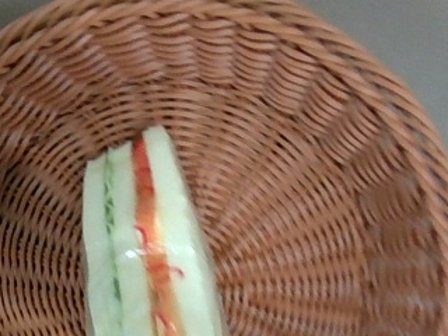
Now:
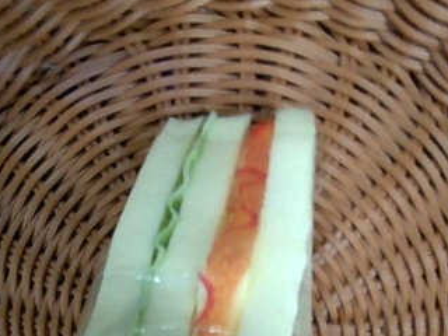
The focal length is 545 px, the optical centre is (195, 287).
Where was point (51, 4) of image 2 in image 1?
[33, 100]
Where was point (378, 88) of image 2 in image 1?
[240, 111]
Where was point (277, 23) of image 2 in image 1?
[171, 83]
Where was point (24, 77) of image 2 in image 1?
[25, 143]
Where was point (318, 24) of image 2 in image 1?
[196, 79]
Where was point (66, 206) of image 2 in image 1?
[64, 217]
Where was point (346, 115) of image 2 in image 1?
[224, 131]
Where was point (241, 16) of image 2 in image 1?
[148, 83]
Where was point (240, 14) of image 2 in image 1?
[147, 82]
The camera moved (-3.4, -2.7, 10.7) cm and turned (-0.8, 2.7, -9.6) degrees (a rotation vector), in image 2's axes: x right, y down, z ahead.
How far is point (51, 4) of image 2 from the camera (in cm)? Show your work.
Match in image 1: (33, 100)
Lens distortion: small
Without the rotation = (33, 100) rotated by (0.8, -2.7, 9.6) degrees = (39, 62)
Parallax in y = 62 − 4 = 58 px
Pixels from centre = 62 − 287 = -225 px
Depth = (focal length × move down − pixels from centre × move ahead) / parallax = (545 × (-2.7) − (-225) × 10.7) / 58 = (-1471.5 − (-2407.5)) / 58 = 936 / 58 = 16.1 cm
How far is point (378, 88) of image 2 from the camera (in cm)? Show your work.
Match in image 1: (240, 111)
Lens distortion: small
Without the rotation = (240, 111) rotated by (0.8, -2.7, 9.6) degrees = (244, 111)
Parallax in x = 244 − 378 = -134 px
Pixels from centre = 244 − 195 = 49 px
Depth = (focal length × move right − pixels from centre × move ahead) / parallax = (545 × (-3.4) − 49 × 10.7) / (-134) = (-1853 − 524.3) / (-134) = -2377.3 / (-134) = 17.7 cm
